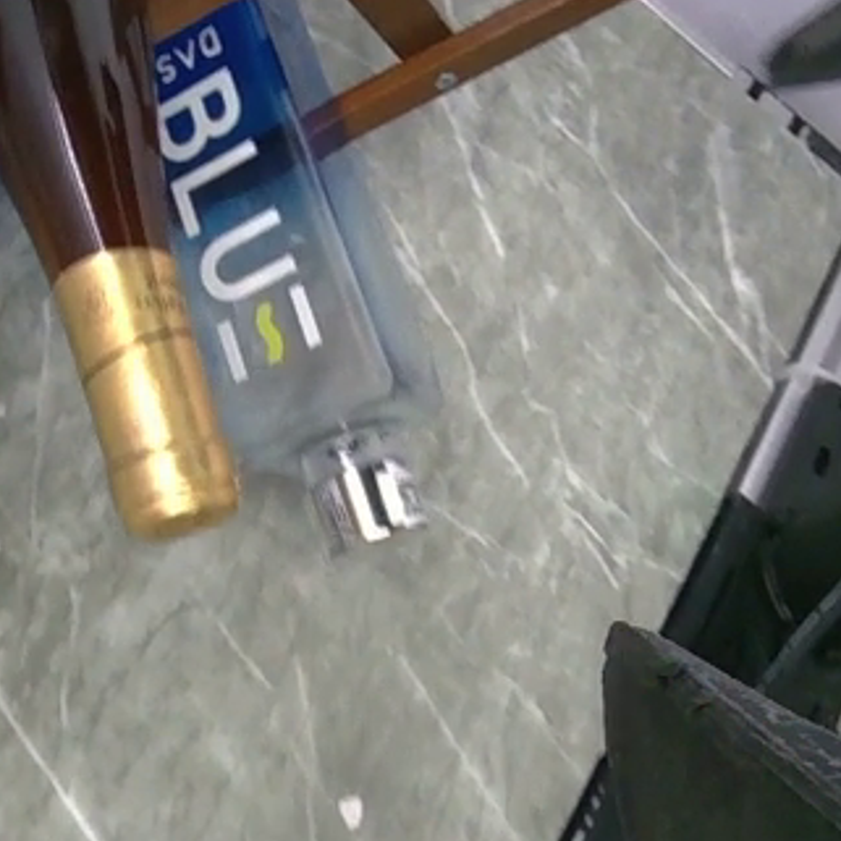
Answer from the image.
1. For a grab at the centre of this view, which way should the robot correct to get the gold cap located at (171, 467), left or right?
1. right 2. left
2
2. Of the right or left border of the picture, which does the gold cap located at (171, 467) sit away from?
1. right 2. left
1
